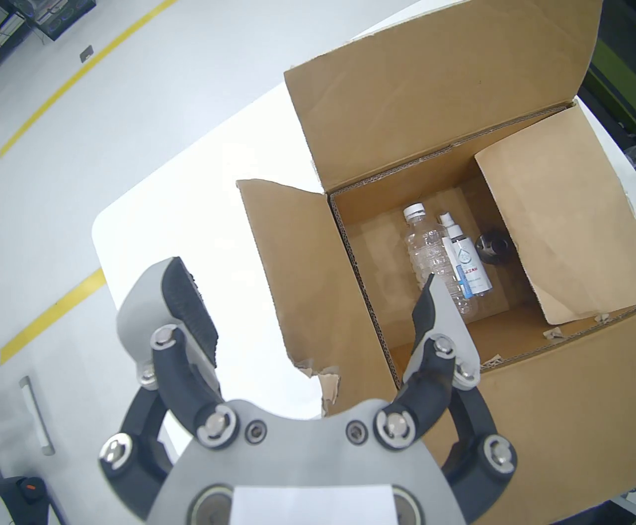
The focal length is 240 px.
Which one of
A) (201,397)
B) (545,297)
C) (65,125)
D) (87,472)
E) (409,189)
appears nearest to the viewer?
(201,397)

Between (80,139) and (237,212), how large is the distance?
165.6 centimetres

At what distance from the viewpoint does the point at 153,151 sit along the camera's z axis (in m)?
1.23

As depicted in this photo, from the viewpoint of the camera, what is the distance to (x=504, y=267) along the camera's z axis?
0.36m

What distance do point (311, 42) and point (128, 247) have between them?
1.33 metres

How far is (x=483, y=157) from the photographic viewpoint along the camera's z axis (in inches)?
10.72

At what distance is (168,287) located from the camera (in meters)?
0.09

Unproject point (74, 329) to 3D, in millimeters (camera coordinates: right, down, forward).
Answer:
(-1256, 347, 1192)

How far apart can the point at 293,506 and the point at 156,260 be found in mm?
536

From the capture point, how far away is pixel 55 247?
1.28 meters

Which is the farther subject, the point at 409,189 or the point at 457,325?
the point at 409,189

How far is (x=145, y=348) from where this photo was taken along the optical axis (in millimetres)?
81

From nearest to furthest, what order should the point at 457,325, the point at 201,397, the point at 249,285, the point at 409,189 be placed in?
the point at 201,397, the point at 457,325, the point at 409,189, the point at 249,285

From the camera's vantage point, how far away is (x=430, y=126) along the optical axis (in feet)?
0.78

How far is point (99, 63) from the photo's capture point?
1.38 meters

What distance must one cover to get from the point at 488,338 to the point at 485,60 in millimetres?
309

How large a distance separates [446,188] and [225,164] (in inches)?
16.22

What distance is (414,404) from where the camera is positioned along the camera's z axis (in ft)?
0.22

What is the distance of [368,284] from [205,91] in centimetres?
141.1

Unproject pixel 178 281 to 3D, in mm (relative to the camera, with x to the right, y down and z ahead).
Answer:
(-55, 7, 98)

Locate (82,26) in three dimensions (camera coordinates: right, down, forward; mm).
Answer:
(-1650, -1738, 1461)

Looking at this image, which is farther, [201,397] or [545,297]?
[545,297]

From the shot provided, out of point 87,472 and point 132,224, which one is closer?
point 132,224
